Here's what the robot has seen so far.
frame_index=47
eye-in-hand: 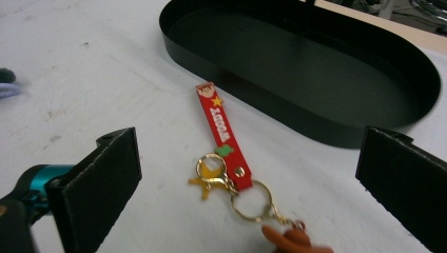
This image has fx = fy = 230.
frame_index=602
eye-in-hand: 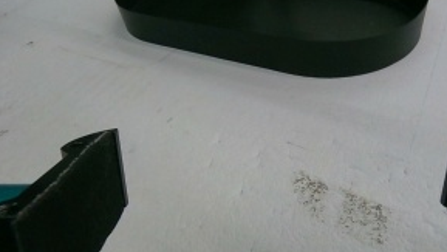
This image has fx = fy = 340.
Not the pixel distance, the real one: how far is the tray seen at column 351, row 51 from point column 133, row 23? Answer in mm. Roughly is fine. I'd say 197 mm.
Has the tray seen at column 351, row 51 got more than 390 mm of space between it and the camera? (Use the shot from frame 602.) No
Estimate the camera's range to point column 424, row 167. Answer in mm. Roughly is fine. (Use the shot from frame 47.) Roughly 67 mm from the viewpoint.
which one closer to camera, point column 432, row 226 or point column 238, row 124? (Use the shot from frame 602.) That would be point column 432, row 226.
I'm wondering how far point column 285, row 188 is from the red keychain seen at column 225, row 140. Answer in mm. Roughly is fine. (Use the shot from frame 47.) 59 mm
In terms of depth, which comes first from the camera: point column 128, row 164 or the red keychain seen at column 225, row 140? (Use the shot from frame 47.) Point column 128, row 164 is the nearer one.
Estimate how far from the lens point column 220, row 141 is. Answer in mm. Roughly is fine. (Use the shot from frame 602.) Depth: 209 mm.
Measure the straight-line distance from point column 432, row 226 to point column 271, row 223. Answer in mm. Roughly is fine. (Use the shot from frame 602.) 74 mm or so.
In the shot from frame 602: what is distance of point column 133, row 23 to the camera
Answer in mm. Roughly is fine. I'd say 314 mm.
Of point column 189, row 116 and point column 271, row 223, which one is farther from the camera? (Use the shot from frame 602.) Point column 189, row 116, by depth.
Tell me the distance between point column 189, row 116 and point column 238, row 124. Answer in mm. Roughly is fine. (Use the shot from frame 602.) 36 mm
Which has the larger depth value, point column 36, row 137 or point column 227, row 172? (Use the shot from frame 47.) Point column 36, row 137 is more distant.
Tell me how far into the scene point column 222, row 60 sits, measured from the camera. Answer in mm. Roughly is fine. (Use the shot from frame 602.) 275 mm, roughly.
